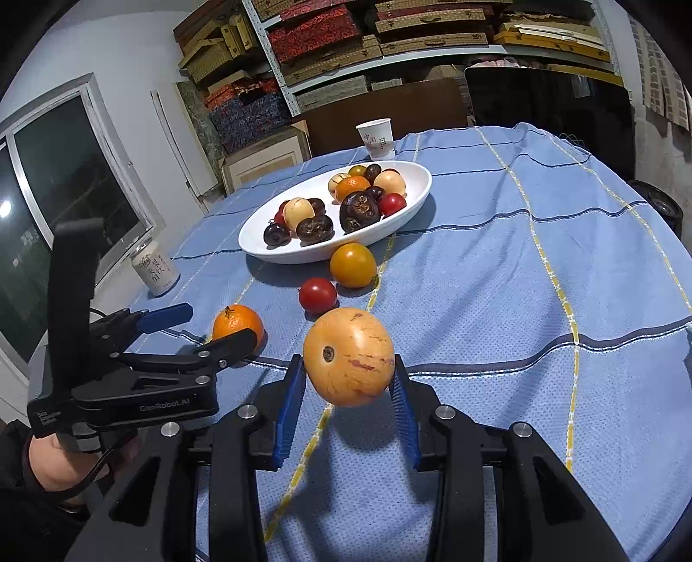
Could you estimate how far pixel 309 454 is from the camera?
13.7cm

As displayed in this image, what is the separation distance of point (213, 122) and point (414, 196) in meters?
1.78

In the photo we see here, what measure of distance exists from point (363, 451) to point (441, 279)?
5.65 inches

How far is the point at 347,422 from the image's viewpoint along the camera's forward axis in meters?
0.15

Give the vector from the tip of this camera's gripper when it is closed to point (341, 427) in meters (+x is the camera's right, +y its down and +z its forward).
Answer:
(-0.005, 0.042, 0.016)

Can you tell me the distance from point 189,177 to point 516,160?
1655mm

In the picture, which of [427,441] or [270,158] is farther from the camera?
[270,158]

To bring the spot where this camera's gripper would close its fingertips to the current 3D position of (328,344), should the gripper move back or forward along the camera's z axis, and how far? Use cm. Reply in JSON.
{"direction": "back", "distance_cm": 2.4}

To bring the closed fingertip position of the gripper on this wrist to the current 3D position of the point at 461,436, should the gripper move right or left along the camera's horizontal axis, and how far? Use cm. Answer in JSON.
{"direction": "right", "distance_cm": 3.1}

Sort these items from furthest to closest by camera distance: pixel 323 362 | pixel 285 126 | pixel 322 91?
pixel 285 126 → pixel 322 91 → pixel 323 362

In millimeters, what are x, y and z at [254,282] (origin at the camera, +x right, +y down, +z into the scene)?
(-108, -15, 296)

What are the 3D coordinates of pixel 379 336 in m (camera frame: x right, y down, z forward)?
(0.012, 0.016, 0.103)

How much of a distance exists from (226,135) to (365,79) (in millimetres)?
974

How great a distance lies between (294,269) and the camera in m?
0.29

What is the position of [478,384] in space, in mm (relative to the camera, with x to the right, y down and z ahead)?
(76, 52, 136)

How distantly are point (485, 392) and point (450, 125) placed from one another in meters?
1.33

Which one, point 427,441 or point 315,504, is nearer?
point 427,441

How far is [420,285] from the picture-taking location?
0.21 m

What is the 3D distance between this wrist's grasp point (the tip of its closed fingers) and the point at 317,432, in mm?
55

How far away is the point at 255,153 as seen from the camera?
1.34 metres

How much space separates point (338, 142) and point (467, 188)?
1.16 meters

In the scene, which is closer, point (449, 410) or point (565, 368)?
point (449, 410)

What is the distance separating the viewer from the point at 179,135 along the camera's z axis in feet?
3.81

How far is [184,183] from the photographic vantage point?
1.28m

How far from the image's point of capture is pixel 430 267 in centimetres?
22.1

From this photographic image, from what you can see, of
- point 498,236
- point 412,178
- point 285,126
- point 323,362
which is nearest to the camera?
point 323,362

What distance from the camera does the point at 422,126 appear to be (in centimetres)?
107.8
